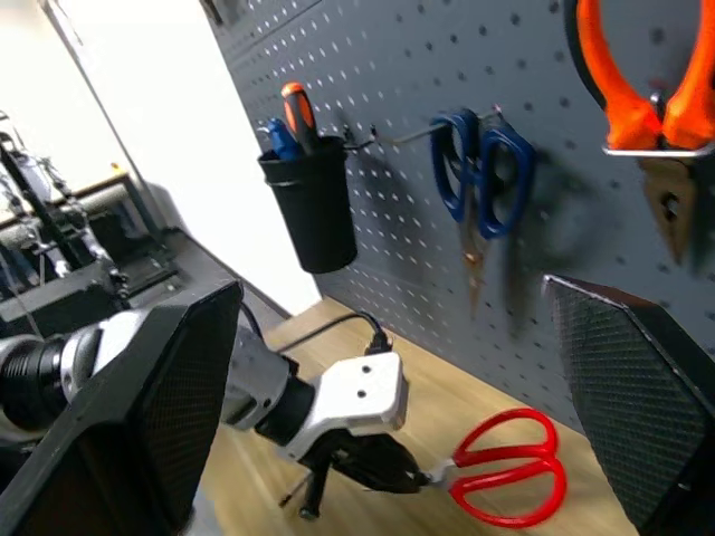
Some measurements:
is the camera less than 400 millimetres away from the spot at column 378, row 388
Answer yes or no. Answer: Yes
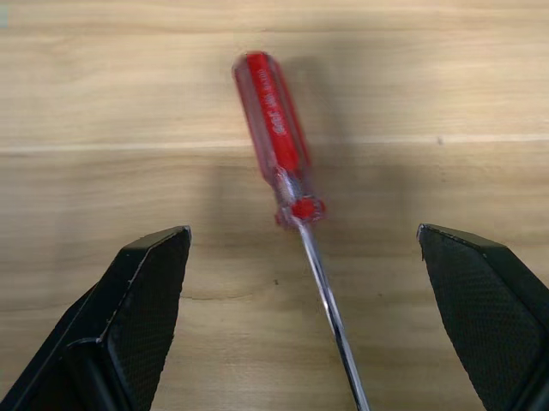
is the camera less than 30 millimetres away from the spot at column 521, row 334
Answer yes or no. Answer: No
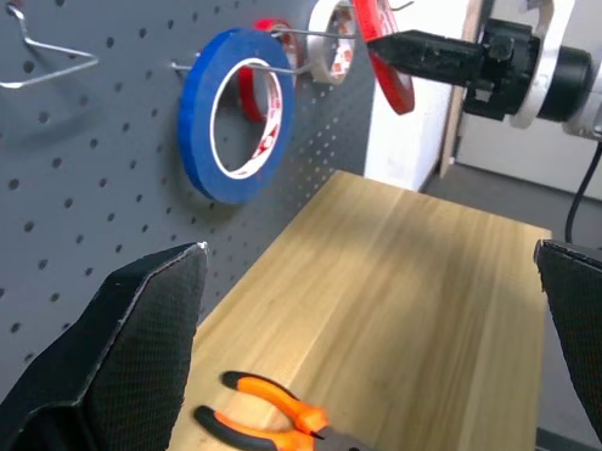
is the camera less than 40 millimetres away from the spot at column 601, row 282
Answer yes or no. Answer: No
